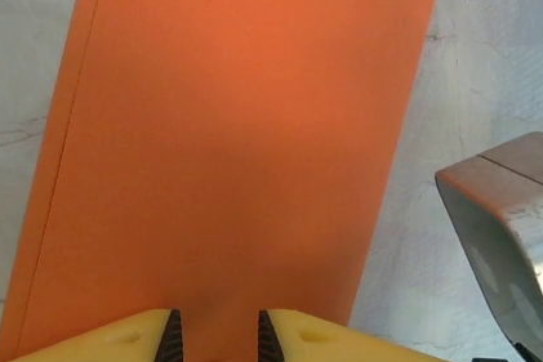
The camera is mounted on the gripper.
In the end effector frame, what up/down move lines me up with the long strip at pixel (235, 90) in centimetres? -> up by 4.0
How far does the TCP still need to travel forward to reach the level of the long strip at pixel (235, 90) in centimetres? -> 2.1
